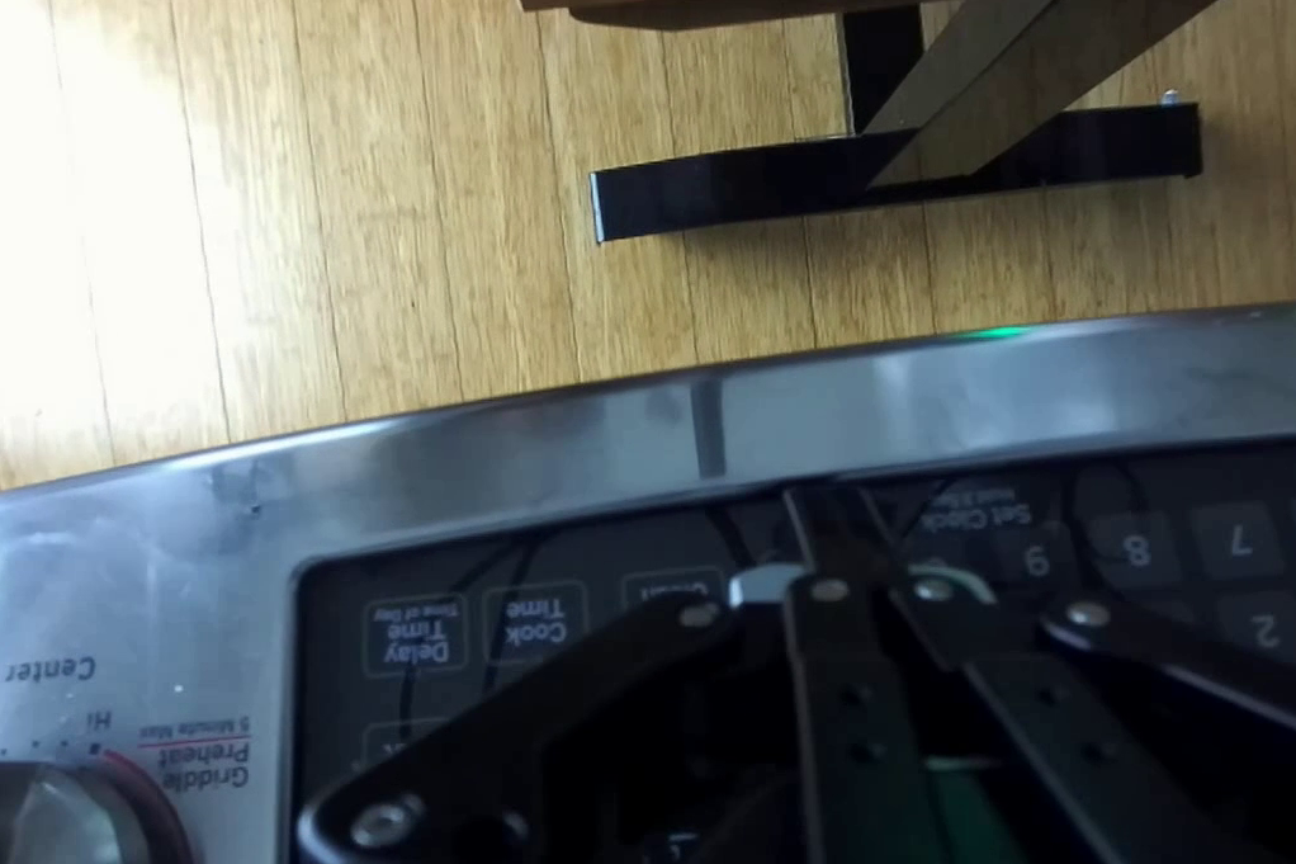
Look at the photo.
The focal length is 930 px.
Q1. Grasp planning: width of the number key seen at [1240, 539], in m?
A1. 0.014m.

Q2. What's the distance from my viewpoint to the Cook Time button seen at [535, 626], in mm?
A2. 174mm.

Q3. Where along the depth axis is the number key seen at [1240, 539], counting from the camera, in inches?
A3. 6.9in.

